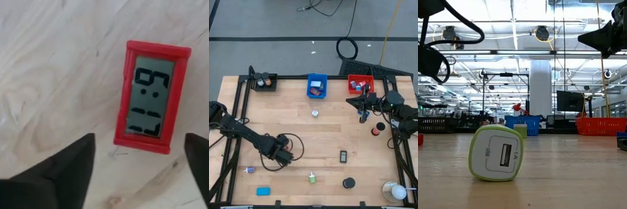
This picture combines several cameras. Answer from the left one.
| the red timer at [152, 95] in-plane fingertip correction | 0.7 cm right; 2.6 cm up |
